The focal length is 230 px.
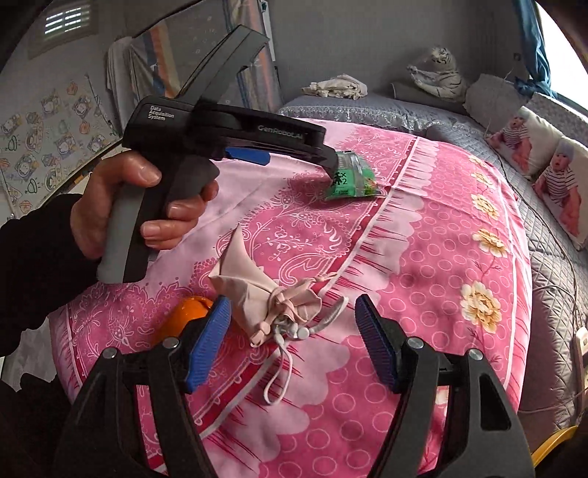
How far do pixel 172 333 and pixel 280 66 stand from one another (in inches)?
97.21

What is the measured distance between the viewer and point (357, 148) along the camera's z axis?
0.378 meters

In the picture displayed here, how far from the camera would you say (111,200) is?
0.119 metres

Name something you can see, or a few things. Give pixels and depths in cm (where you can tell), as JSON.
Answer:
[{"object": "wrapper", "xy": [351, 180], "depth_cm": 26.0}, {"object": "orange fruit", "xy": [187, 316]}]

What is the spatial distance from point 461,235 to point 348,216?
0.440 feet

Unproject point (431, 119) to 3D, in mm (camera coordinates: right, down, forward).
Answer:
(854, -740, 1066)

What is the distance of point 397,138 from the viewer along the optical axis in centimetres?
39.1

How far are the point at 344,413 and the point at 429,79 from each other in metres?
2.217

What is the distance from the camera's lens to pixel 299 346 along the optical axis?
0.497ft

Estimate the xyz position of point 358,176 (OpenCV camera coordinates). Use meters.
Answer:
(0.078, -0.076, 0.260)

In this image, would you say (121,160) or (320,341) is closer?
(121,160)

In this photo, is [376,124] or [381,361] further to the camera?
[376,124]

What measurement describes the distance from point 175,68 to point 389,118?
198.8 cm

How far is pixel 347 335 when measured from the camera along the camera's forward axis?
152 millimetres

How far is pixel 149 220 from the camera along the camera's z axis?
137 millimetres

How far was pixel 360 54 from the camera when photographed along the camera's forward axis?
152.8 cm

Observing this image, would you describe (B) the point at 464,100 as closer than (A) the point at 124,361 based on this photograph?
No

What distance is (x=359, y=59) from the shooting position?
1.563 m
